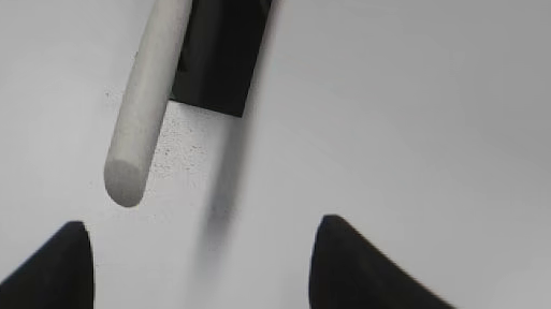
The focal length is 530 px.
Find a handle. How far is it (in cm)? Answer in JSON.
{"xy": [148, 88], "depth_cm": 22.5}
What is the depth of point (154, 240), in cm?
36.1
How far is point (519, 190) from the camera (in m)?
0.35
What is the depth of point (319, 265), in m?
0.11
